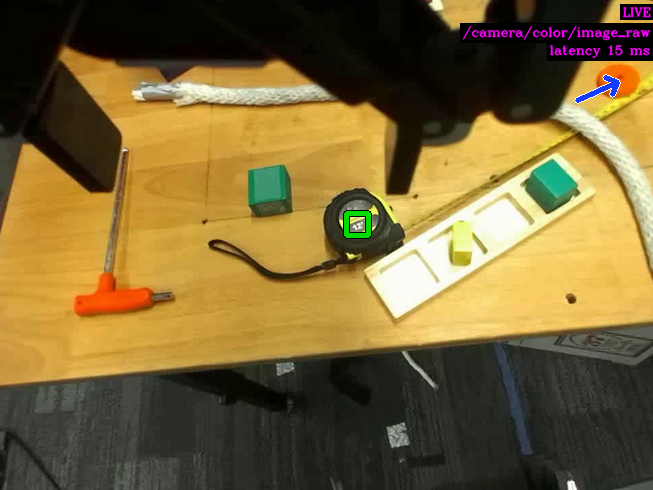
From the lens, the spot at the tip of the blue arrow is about 495 millimetres away.
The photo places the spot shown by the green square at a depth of 438 millimetres.
